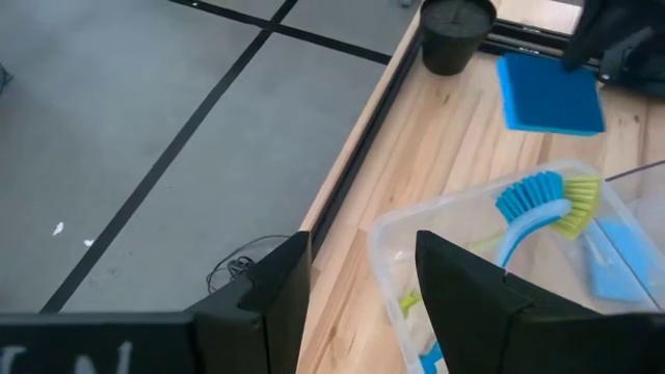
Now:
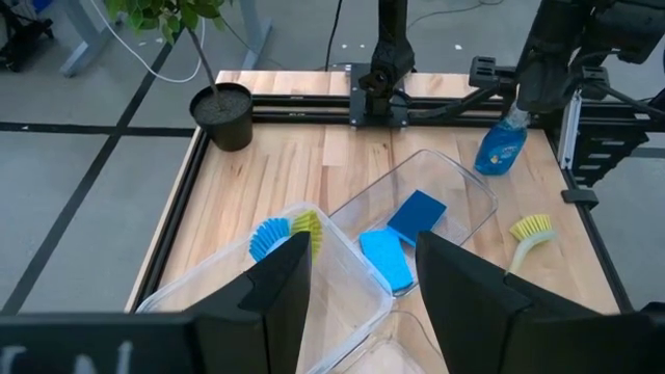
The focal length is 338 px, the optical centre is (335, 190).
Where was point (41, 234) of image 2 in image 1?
[191, 107]
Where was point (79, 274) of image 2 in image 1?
[215, 153]
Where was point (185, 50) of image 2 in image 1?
out of view
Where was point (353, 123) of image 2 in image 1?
[605, 79]
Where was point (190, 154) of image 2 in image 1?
[399, 63]
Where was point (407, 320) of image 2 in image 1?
hidden
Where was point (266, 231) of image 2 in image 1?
[539, 184]
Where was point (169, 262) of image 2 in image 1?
[359, 176]
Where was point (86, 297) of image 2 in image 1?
[218, 175]
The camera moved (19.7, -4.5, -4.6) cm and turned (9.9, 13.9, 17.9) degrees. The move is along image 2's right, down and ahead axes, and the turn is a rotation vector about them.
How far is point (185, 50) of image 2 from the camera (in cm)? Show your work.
Same point in image 1: out of view, so can't triangulate
Estimated depth ≈ 243.7 cm
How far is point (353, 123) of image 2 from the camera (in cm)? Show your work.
Same point in image 1: (605, 79)
Lens distortion: small
Corrected for the turn = (605, 79) rotated by (-9.9, -13.9, -17.9) degrees = (453, 98)
Parallax in x = 453 - 353 = 100 px
Pixels from centre = 453 - 335 = 118 px
Depth = (focal length * move right - pixels from centre * move ahead) / parallax = (338 * 19.7 - 118 * (-4.6)) / 100 = (6658.6 - (-542.8)) / 100 = 7201.4 / 100 = 72.0 cm
